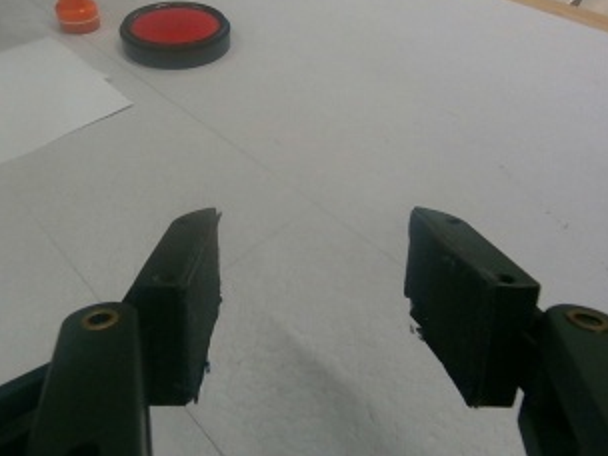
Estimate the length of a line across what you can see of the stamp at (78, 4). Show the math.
Real size ≈ 2.3 cm
Edges: (57, 7), (95, 3)
Size in pixels = √((95 − 57)² + (7 − 3)²) = 38 px
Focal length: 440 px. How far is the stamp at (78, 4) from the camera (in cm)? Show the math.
Depth = focal length × real size / size in pixels = 440 × 2.3 / 38 = 26.6 cm
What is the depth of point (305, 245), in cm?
17.2
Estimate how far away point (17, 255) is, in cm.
16.4
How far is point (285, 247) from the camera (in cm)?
17.2
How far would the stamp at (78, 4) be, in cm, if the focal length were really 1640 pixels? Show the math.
Depth = focal length × real size / size in pixels = 1640 × 2.3 / 38 = 99.3 cm
